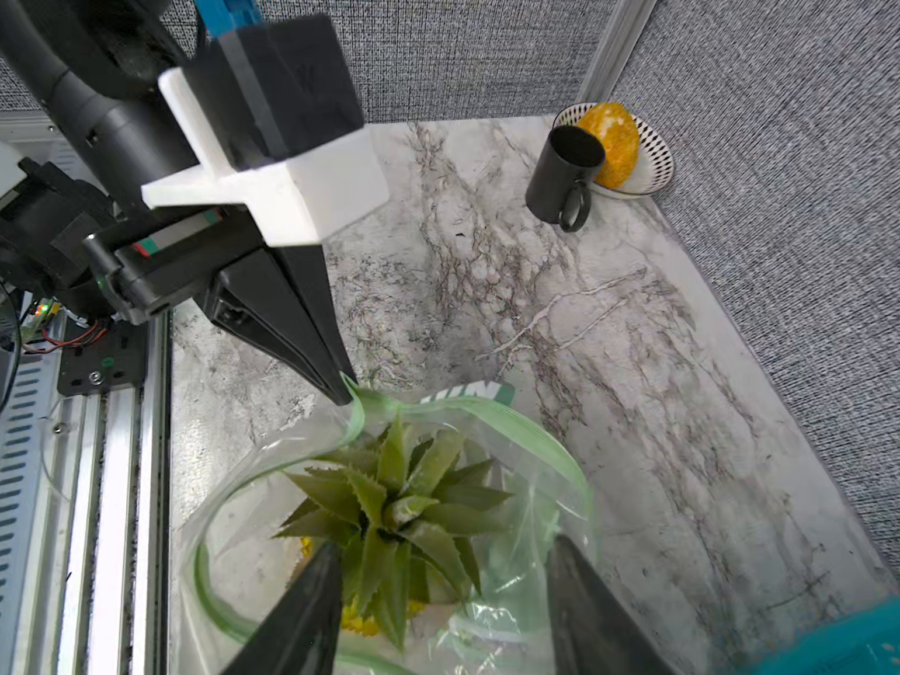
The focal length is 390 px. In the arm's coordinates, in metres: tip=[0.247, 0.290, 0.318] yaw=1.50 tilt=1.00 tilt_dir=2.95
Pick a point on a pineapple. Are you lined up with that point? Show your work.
Pineapple: at (402, 507)
Where the gripper would land if lowered straight down: (390, 580)
Gap right in the picture ~ -0.008 m (measured in the arm's xy plane; from this camera angle, the point appears right of the landing spot)
Gap up in the picture ~ 0.023 m
Picture right, in the arm's axes = (cos(yaw), sin(yaw)) = (cos(1.50), sin(1.50)) = (0.071, 0.997)
Picture up, in the arm's axes = (-sin(yaw), cos(yaw)) = (-0.997, 0.071)
Move = gap right * picture right + gap up * picture up = -0.008 * (0.071, 0.997) + 0.023 * (-0.997, 0.071) = (-0.023, -0.006) m
Target = tip + move = (0.247, 0.290) + (-0.023, -0.006) = (0.224, 0.284) m
Distance to move = sqrt((-0.023)**2 + (-0.006)**2) = 0.024 m
Lined up (within 0.02 m)? 0.024 >= 0.02, so no
